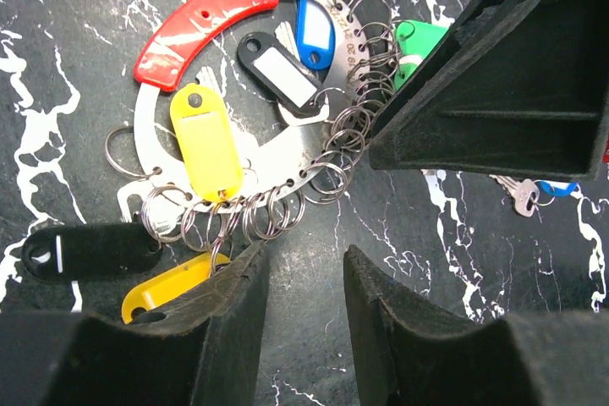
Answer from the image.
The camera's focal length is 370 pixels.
Q1. If the box drawn around the yellow tag at pixel (199,112) is expanded until it covers the small silver key at pixel (522,190) too, which vertical edge of the box stays where it was, the right or left one?
A1. Left

Q2. Placing cropped thumbnails of the blue tag at pixel (315,29) and the small silver key at pixel (522,190) side by side in their original left-to-right order, which would be at the right end, the blue tag at pixel (315,29) or the small silver key at pixel (522,190)?
A2. The small silver key

Q3. Suppose a cable pulls the small silver key at pixel (522,190) and the yellow tag at pixel (199,112) toward the lens at the same speed. Does the small silver key at pixel (522,190) arrive first?
A3. No

Q4. Which of the yellow tag at pixel (199,112) or the blue tag at pixel (315,29) has the larger y coordinate if y increases downward in the image?
A4. The yellow tag

Q5. Setting something down next to the yellow tag at pixel (199,112) but not between the blue tag at pixel (315,29) and the yellow tag at pixel (199,112), which side of the yellow tag at pixel (199,112) should it go, left or right?
A5. Left

Q6. Is `depth(the yellow tag at pixel (199,112)) - depth(the small silver key at pixel (522,190))` negative or positive?
A6. Negative

